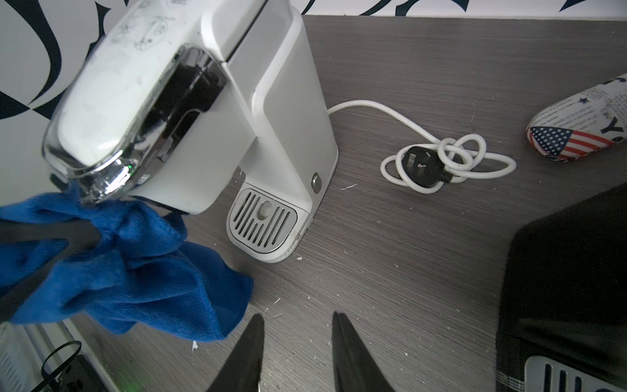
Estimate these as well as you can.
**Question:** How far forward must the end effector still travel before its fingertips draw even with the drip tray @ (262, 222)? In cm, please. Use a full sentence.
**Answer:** Measured along the approach axis, the fingertips are short of the drip tray @ (262, 222) by 19.5 centimetres.

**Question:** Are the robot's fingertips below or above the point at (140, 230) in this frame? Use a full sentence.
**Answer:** The robot's fingertips appear below the point at (140, 230) in the frame.

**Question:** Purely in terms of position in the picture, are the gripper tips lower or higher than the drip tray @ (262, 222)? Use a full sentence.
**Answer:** The gripper tips are lower in the picture.

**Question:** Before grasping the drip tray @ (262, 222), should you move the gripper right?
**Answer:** nope

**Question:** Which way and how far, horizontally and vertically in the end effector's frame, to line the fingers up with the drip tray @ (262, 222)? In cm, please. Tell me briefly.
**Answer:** Go 5.7 centimetres to the left and 7.7 centimetres down.

